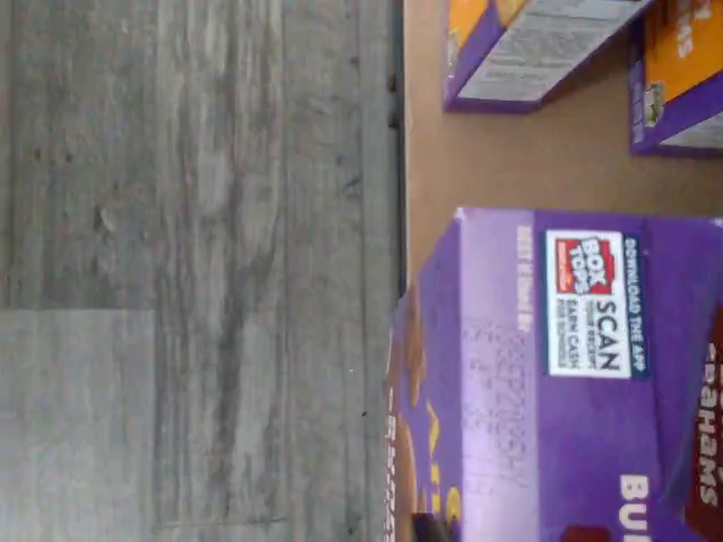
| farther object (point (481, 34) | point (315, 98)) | point (315, 98) |
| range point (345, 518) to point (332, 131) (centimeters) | 23.4 |
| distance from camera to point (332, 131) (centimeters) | 42.2 |
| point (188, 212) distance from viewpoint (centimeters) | 40.6 |
